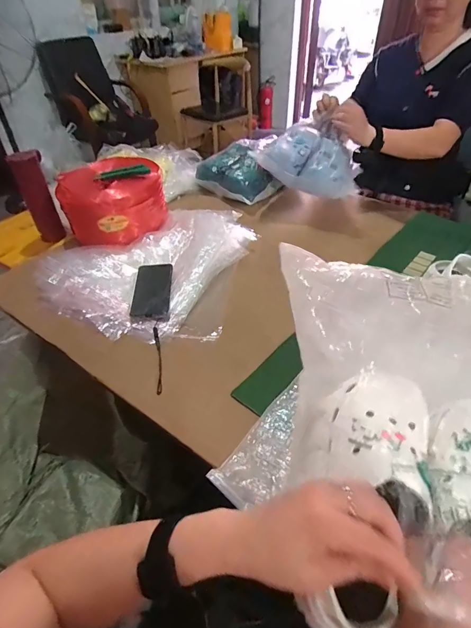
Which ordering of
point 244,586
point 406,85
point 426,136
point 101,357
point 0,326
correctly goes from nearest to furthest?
point 244,586, point 101,357, point 426,136, point 406,85, point 0,326

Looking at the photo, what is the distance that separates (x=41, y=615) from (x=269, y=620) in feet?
0.750

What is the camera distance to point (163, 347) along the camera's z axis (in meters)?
0.686

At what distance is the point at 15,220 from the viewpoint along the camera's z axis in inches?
39.69

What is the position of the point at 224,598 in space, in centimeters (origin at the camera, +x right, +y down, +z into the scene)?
(-1.2, 30.3, 38.5)

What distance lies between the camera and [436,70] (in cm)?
111.9

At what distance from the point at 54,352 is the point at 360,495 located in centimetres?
64.2

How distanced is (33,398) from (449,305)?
2.449 feet

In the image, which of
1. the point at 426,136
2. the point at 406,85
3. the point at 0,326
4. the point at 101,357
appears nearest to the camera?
the point at 101,357

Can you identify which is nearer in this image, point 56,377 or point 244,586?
point 244,586

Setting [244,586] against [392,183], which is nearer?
[244,586]

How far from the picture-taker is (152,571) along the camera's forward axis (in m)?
0.310

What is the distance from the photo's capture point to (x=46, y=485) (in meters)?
0.654

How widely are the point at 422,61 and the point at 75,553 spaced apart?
1.454 m

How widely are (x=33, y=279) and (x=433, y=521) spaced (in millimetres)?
774

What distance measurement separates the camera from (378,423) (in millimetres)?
360

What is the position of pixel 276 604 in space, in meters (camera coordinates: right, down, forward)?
(0.045, 0.317, 0.395)

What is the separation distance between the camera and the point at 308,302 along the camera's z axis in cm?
40.2

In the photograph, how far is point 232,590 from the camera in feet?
1.279

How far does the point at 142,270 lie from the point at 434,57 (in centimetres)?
110.3

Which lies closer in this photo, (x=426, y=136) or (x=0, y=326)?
(x=426, y=136)

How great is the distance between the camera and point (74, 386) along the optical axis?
0.749m

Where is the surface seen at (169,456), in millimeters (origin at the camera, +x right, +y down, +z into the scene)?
(-133, 286, 725)
